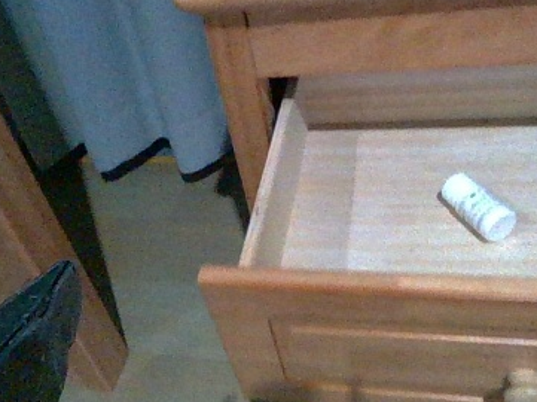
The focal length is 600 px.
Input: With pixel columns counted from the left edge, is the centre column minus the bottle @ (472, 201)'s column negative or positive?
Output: Negative.
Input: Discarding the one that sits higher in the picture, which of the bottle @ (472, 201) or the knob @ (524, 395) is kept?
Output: The knob.
